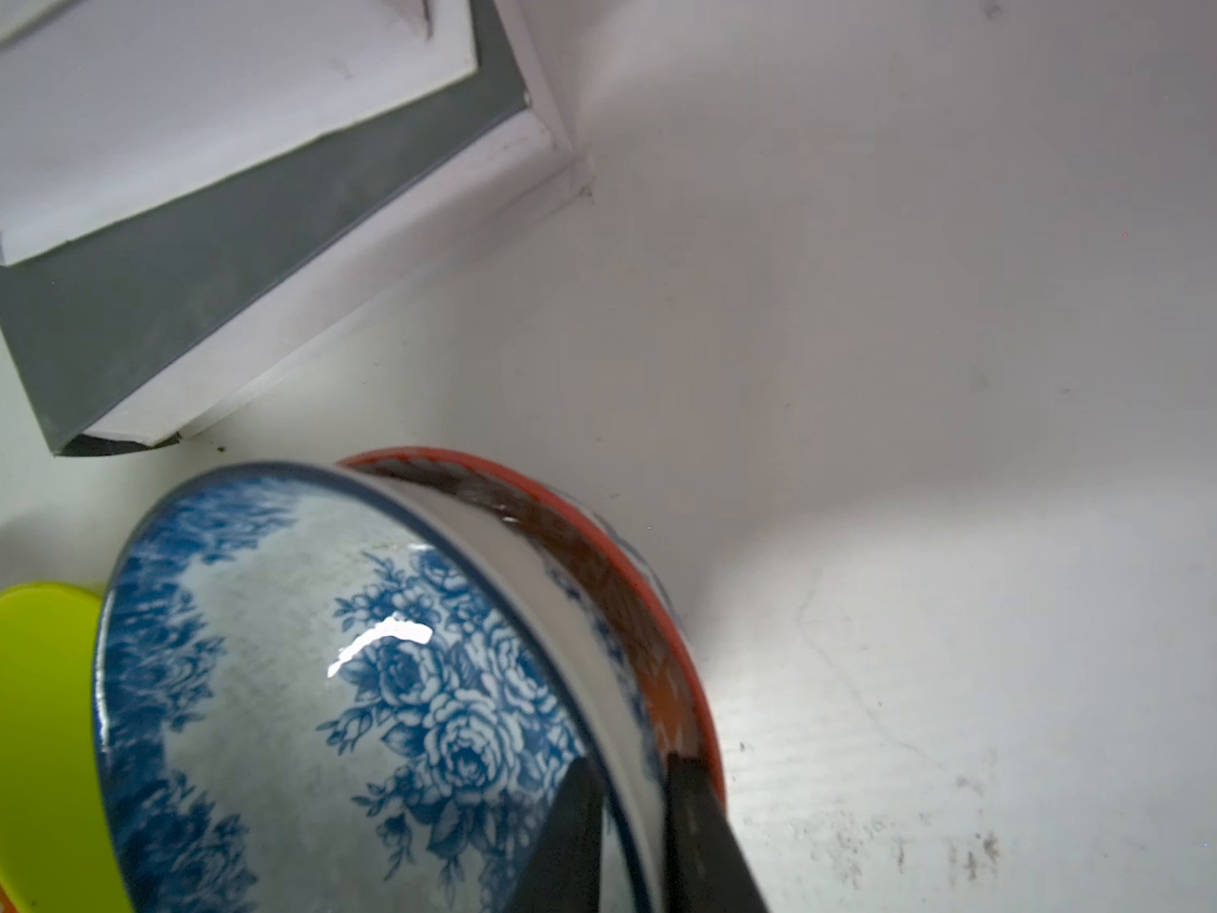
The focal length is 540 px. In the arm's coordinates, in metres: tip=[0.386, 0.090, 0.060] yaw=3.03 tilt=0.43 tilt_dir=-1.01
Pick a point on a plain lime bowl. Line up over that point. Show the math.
Plain lime bowl: at (21, 707)
Where the gripper would land: (678, 651)
Error right in the picture ≈ -0.192 m
Error up in the picture ≈ -0.023 m
Picture right, in the arm's axes = (cos(yaw), sin(yaw)) = (cos(3.03), sin(3.03)) = (-0.994, 0.111)
Picture up, in the arm's axes = (-sin(yaw), cos(yaw)) = (-0.111, -0.994)
Move = error right * picture right + error up * picture up = -0.192 * (-0.994, 0.111) + (-0.023) * (-0.111, -0.994) = (0.193, 0.002) m
Goal = tip + move = (0.386, 0.090) + (0.193, 0.002) = (0.579, 0.092) m
Distance to move = sqrt(0.193^2 + 0.002^2) = 0.193 m
Lined up before moving (within 0.02 m)? 0.193 >= 0.02, so no
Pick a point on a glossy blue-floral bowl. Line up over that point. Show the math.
Glossy blue-floral bowl: at (358, 674)
Where the gripper would land: (678, 651)
Error right in the picture ≈ -0.065 m
Error up in the picture ≈ 0.006 m, ignoring height (the point only appears below the landing spot because of the viewpoint)
Picture right, in the arm's axes = (cos(yaw), sin(yaw)) = (cos(3.03), sin(3.03)) = (-0.994, 0.111)
Picture up, in the arm's axes = (-sin(yaw), cos(yaw)) = (-0.111, -0.994)
Move = error right * picture right + error up * picture up = -0.065 * (-0.994, 0.111) + 0.006 * (-0.111, -0.994) = (0.064, -0.013) m
Goal = tip + move = (0.386, 0.090) + (0.064, -0.013) = (0.450, 0.077) m
Distance to move = sqrt(0.064^2 + (-0.013)^2) = 0.065 m
Lined up before moving (within 0.02 m)? 0.065 >= 0.02, so no
